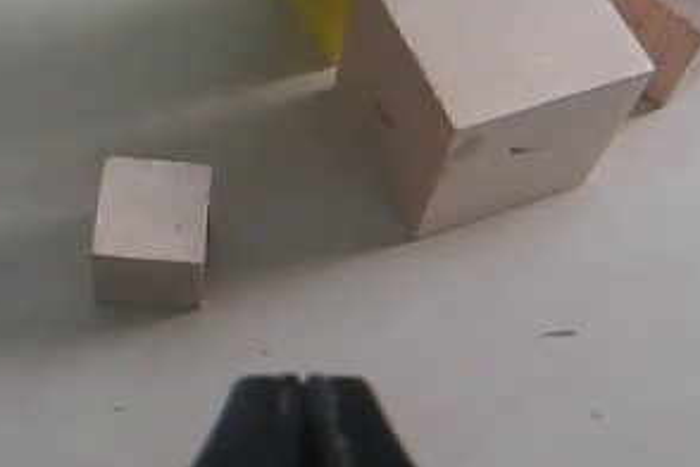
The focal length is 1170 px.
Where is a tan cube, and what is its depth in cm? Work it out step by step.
Pixel: (491, 72)
Edge pixels: (361, 109), (621, 24)
Size in the image = sqrt((621 - 361)^2 + (109 - 24)^2) = 274 px
Actual size: about 10.2 cm
Distance from the camera = focal length * actual size / size in the image = 1170 * 10.2 / 274 = 43.6 cm
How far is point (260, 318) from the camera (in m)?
0.43
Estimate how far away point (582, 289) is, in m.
0.45
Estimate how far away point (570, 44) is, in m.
0.41
